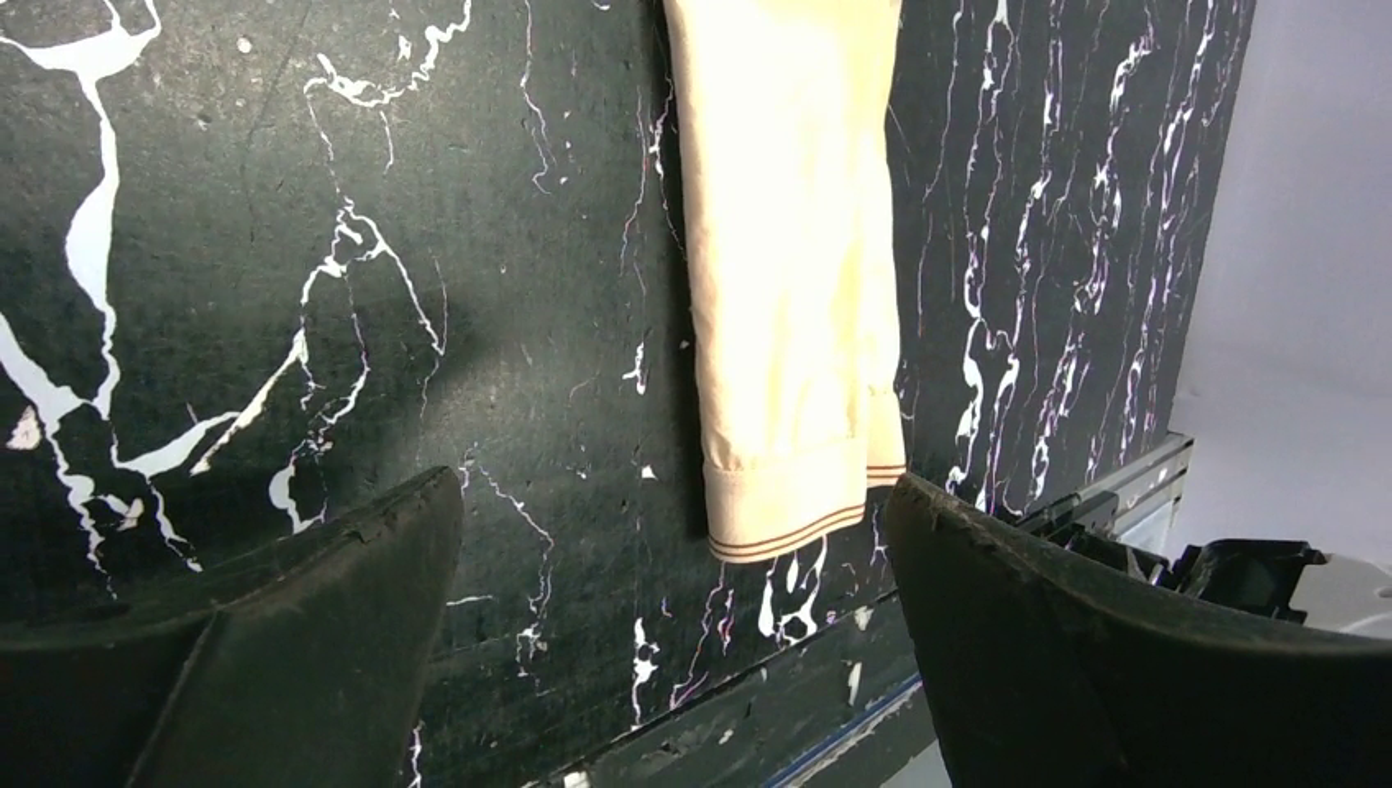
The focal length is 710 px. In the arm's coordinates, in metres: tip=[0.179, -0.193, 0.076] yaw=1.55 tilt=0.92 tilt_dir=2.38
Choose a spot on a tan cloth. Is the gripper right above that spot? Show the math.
Tan cloth: pixel (780, 61)
Where the gripper would land: (519, 421)
Error right in the picture ≈ 0.085 m
Error up in the picture ≈ 0.101 m
Picture right, in the arm's axes = (cos(yaw), sin(yaw)) = (cos(1.55), sin(1.55)) = (0.021, 1.000)
Picture up, in the arm's axes = (-sin(yaw), cos(yaw)) = (-1.000, 0.021)
Move = error right × picture right + error up × picture up = 0.085 × (0.021, 1.000) + 0.101 × (-1.000, 0.021) = (-0.099, 0.087) m
New position = tip + move = (0.179, -0.193) + (-0.099, 0.087) = (0.080, -0.106) m
Distance to move = √((-0.099)² + 0.087²) = 0.132 m
Lined up (within 0.02 m)? 0.132 ≥ 0.02, so no
